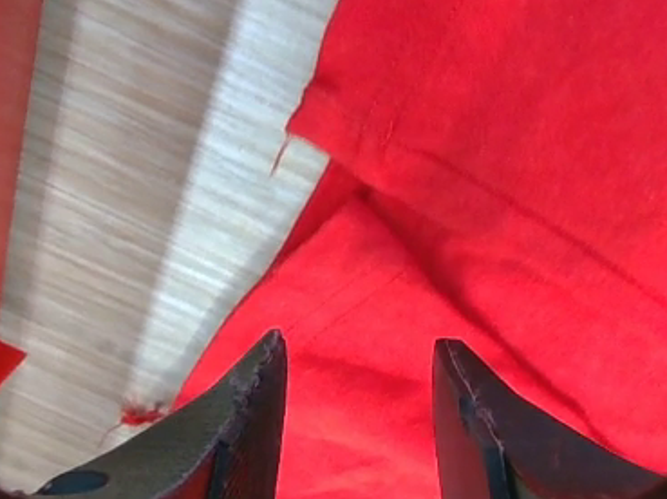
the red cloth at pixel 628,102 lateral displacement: 54 millimeters right
